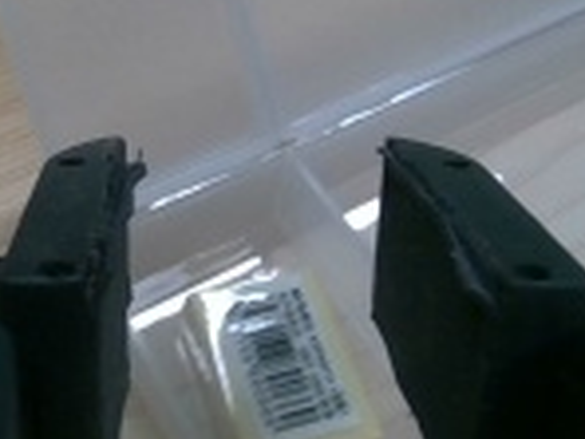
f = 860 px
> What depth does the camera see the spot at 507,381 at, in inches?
3.1 inches
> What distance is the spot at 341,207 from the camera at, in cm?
17.7 centimeters
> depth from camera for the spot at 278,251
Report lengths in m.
0.169 meters
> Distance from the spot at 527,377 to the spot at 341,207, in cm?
9.9 centimeters
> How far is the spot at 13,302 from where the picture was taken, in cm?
7.3 centimeters
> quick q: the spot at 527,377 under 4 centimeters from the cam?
no
